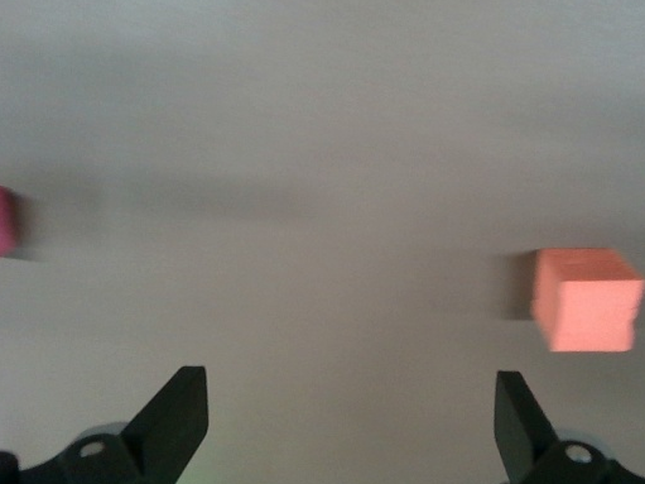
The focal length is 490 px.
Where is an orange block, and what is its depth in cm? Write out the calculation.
Location: (587, 295)
Edges: (534, 299), (640, 299)
Apparent size = 640 - 534 = 106 px
Real size ≈ 8.3 cm
Distance = focal length · real size / apparent size = 490 · 8.3 / 106 = 38.4 cm
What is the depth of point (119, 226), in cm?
42.4
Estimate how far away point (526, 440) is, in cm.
11.8
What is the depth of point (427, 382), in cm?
46.5
